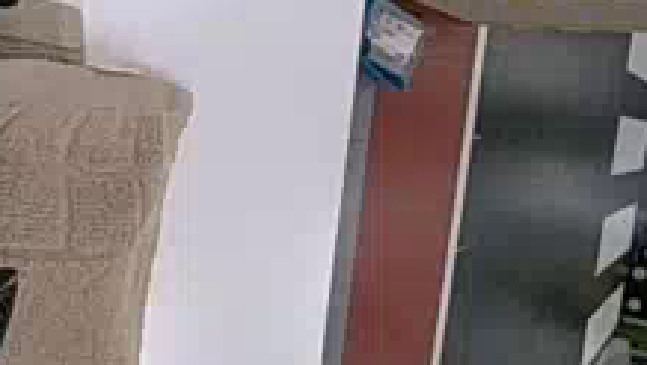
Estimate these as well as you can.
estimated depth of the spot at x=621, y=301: 8.0 metres.
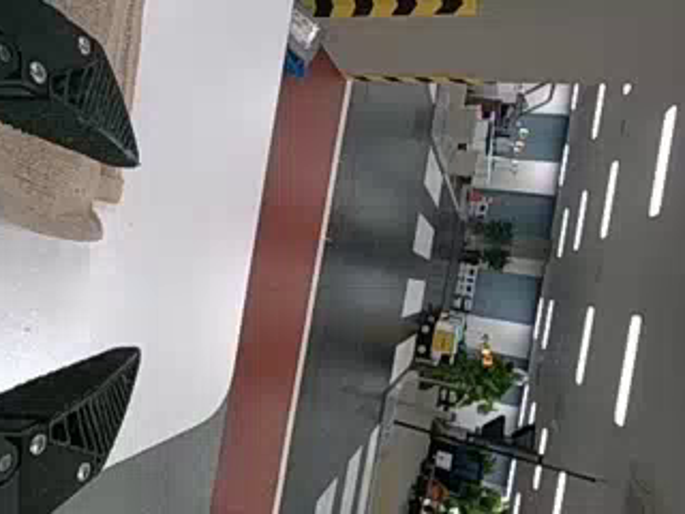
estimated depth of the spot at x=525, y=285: 14.5 metres.
